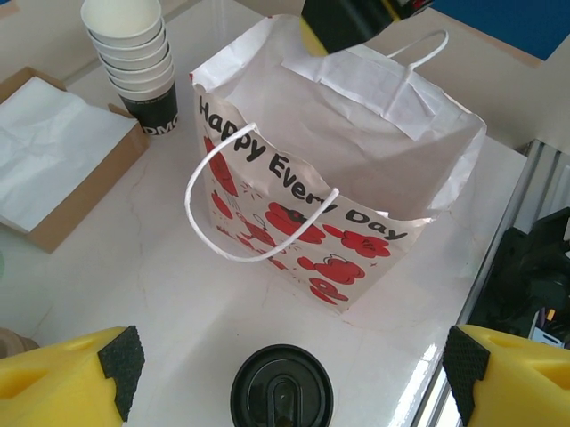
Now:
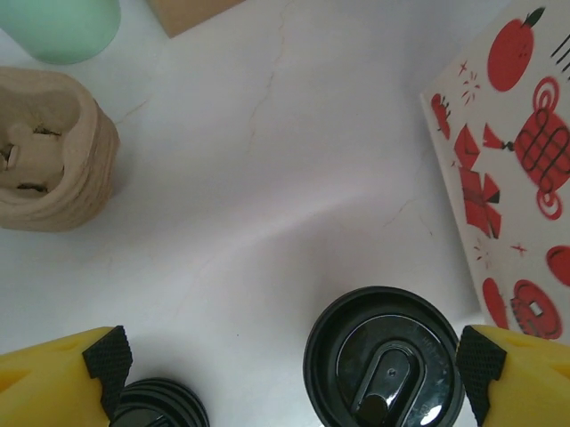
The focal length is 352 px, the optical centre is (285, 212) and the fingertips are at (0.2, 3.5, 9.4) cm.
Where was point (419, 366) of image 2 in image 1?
[297, 388]
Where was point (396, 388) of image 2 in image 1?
[290, 405]
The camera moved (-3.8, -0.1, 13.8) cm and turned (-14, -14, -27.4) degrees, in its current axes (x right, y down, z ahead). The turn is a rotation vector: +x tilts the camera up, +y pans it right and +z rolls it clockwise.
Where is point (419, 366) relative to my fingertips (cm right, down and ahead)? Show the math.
Same point in image 1: (297, 388)
Lens distortion: small
Without the rotation = (297, 388) rotated by (14, 14, 27.4) degrees = (319, 301)
Disparity in x = 319 - 419 = -100 px
Pixels from centre = 319 - 285 = 34 px
Depth = (focal length × move right - pixels from centre × move ahead) / disparity = (352 × (-3.8) - 34 × 13.8) / (-100) = (-1337.6 - 469.2) / (-100) = -1806.8 / (-100) = 18.1 cm
Right of the camera = (x - centre x) × depth / focal length = (419 - 285) × 18.1 / 352 = 6.9 cm
Down from the camera = (y - centre y) × depth / focal length = (366 - 212) × 18.1 / 352 = 7.9 cm
From the fingertips = (right, down, depth) - fingertips = (6.9, 7.9, 18.1) - (0.2, 3.5, 9.4) = (6.7, 4.4, 8.7) cm
Would the fingertips close on that exact spot? no
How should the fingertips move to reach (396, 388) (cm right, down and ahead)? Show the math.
Same point in image 1: (290, 405)
Lens distortion: small
Without the rotation = (290, 405) rotated by (14, 14, 27.4) degrees = (307, 310)
Disparity in x = 307 - 396 = -89 px
Pixels from centre = 307 - 285 = 22 px
Depth = (focal length × move right - pixels from centre × move ahead) / disparity = (352 × (-3.8) - 22 × 13.8) / (-89) = (-1337.6 - 303.6) / (-89) = -1641.2 / (-89) = 18.4 cm
Right of the camera = (x - centre x) × depth / focal length = (396 - 285) × 18.4 / 352 = 5.8 cm
Down from the camera = (y - centre y) × depth / focal length = (388 - 212) × 18.4 / 352 = 9.2 cm
From the fingertips = (right, down, depth) - fingertips = (5.8, 9.2, 18.4) - (0.2, 3.5, 9.4) = (5.6, 5.7, 9.0) cm
Would the fingertips close on that exact spot? no
